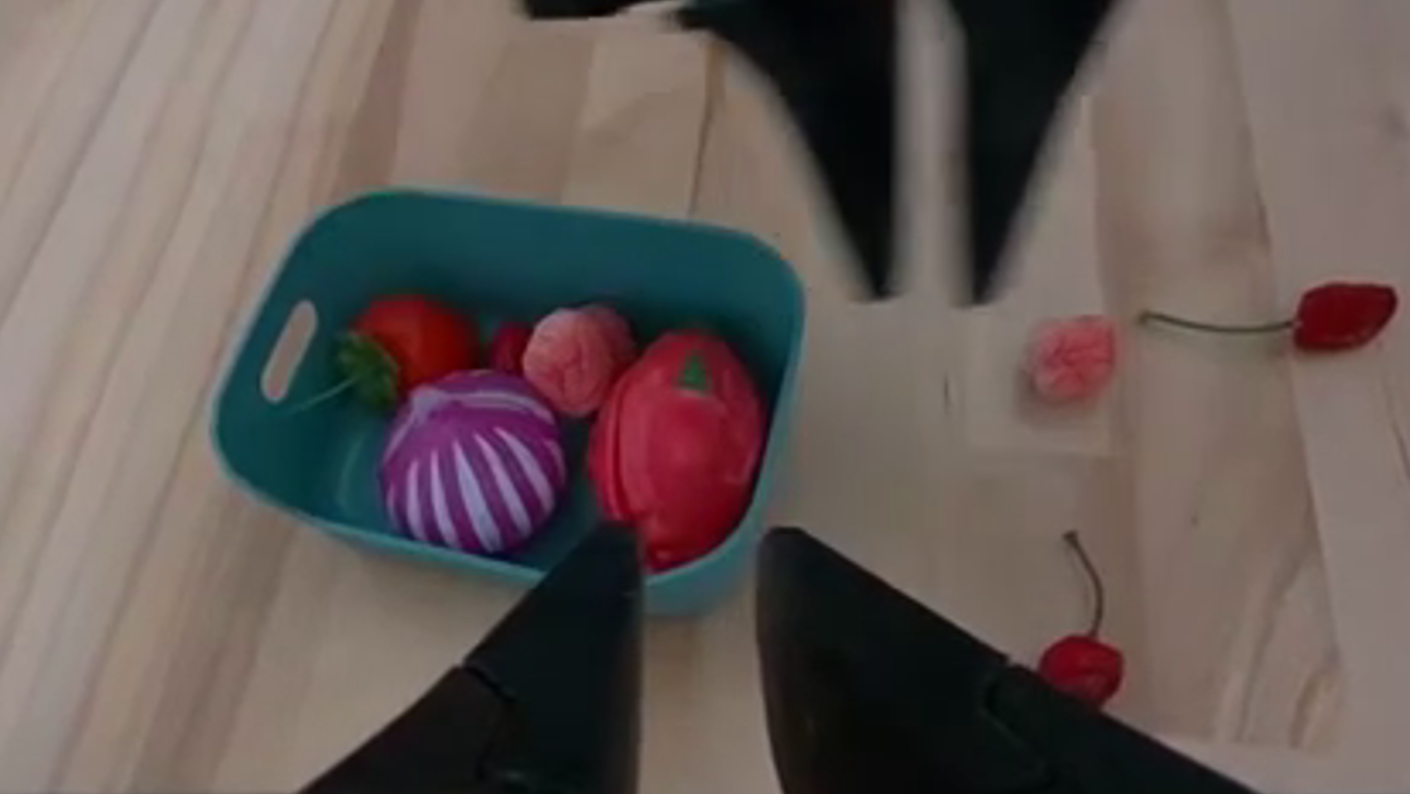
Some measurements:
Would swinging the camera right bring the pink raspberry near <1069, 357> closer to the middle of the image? Yes.
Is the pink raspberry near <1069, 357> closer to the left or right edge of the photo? Right.
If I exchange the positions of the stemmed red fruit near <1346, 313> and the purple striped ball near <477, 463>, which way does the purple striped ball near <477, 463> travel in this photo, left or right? Right.
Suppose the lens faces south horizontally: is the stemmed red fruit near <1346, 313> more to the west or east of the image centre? West.
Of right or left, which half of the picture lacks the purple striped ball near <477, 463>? Right.
